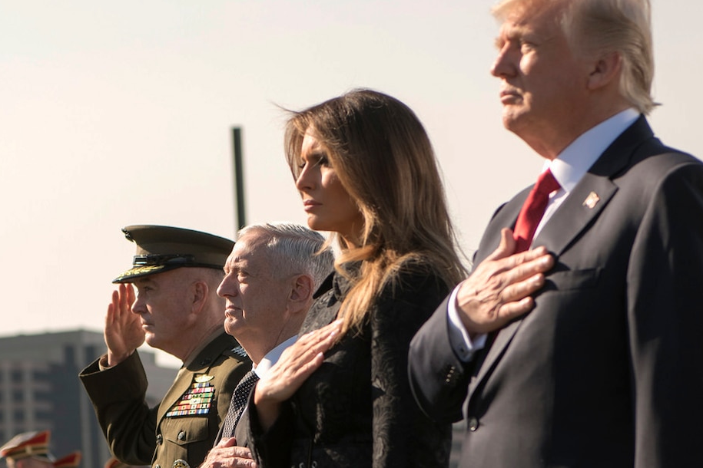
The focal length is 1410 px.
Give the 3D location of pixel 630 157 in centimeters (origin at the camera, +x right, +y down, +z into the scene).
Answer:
(60, -16, 302)

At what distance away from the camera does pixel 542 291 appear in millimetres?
2934

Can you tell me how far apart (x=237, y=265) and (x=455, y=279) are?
139cm

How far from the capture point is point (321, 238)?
5345 mm

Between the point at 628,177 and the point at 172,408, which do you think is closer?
the point at 628,177

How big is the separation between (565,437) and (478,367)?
34 cm

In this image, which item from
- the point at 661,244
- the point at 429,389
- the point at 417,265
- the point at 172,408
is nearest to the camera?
the point at 661,244

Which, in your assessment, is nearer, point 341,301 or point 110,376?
point 341,301

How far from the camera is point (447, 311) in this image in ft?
10.4

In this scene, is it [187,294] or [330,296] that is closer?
[330,296]

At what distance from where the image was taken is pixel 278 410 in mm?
4003

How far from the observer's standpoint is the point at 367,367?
151 inches

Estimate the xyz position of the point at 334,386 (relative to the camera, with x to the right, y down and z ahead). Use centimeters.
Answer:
(-5, 42, 383)

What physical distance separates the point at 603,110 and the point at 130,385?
3834 millimetres

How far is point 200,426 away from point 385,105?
188 centimetres

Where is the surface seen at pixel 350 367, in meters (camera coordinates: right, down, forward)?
(0.00, 0.36, 3.84)

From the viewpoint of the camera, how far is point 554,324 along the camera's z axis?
9.40 feet

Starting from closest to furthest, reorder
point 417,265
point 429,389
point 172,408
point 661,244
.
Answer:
point 661,244 < point 429,389 < point 417,265 < point 172,408

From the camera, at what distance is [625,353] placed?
283cm

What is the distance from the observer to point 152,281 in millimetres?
6325

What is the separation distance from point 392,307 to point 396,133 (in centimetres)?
62

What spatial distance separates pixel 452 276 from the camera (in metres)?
3.97

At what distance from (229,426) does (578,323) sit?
233 centimetres
